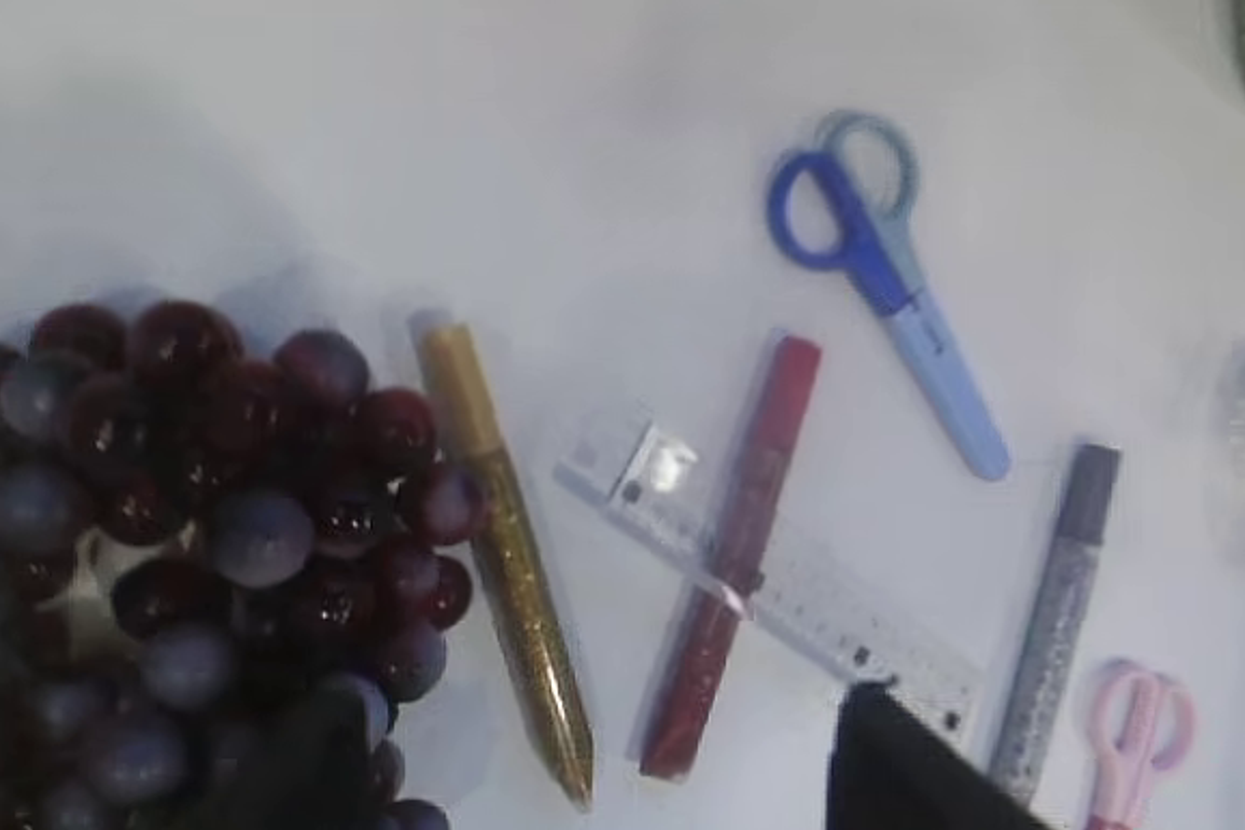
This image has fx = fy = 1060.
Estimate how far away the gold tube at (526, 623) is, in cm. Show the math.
Real size ~ 12.8 cm
Edges: (440, 325), (580, 808)
Size in the image = sqrt((580 - 440)**2 + (808 - 325)**2) = 503 px
Depth = focal length * real size / size in the image = 1060 * 12.8 / 503 = 27.0 cm
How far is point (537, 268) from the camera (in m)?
0.28
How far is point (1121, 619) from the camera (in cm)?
37.5
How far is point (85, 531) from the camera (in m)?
0.20
